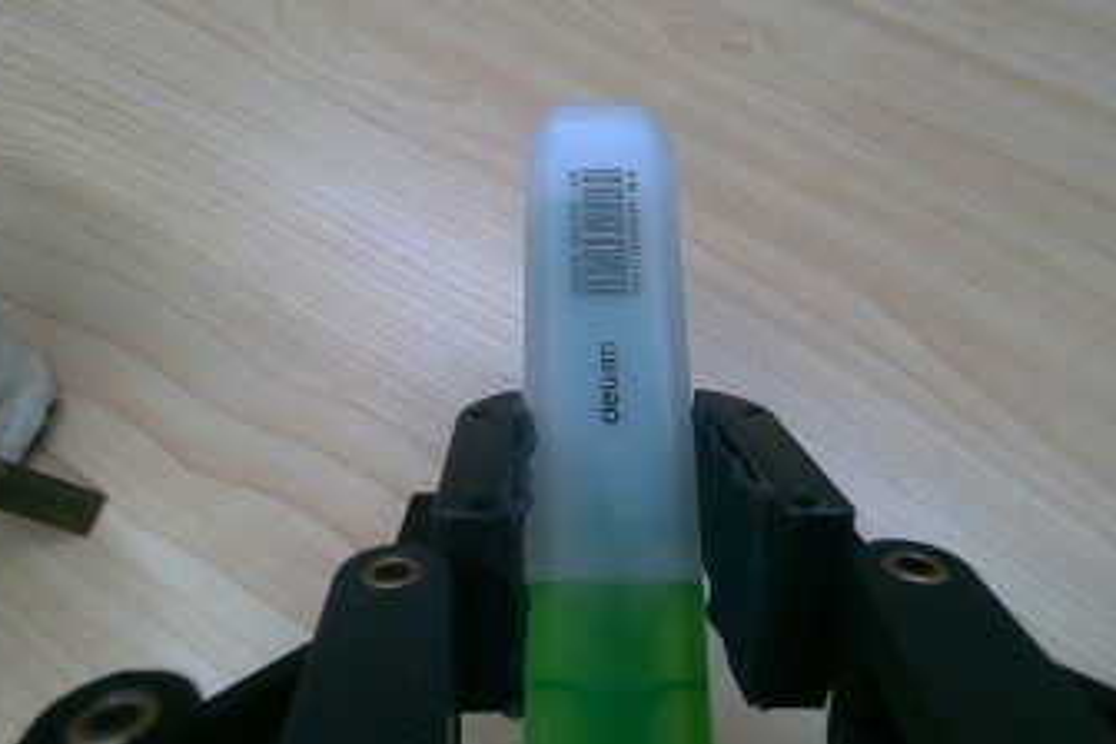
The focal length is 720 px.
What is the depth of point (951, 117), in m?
0.207
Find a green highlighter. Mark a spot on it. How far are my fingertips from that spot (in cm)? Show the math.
Where the fingertips would meet: pixel (604, 440), depth ≈ 11.2 cm
Green highlighter: pixel (609, 433), depth ≈ 9.0 cm
Ahead = object depth - fingertip depth = 9.0 - 11.2 = -2.2 cm
Right of the fingertips ≈ -0.1 cm
Down from the fingertips ≈ -0.2 cm
Distance = √(ahead² + right² + down²) = √((-2.2)² + (-0.1)² + (-0.2)²) = 2.2 cm
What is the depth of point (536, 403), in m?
0.094
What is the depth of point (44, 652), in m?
0.145
